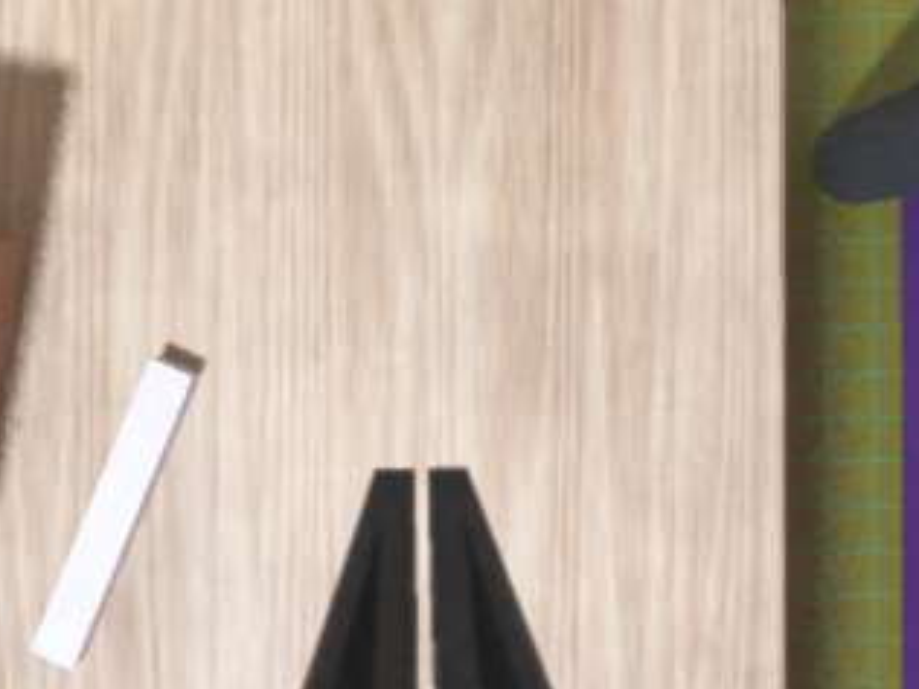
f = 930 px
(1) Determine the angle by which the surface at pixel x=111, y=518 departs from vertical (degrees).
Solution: 89
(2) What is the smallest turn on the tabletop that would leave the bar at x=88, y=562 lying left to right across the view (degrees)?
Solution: 67
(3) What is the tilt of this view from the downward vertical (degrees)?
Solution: 6
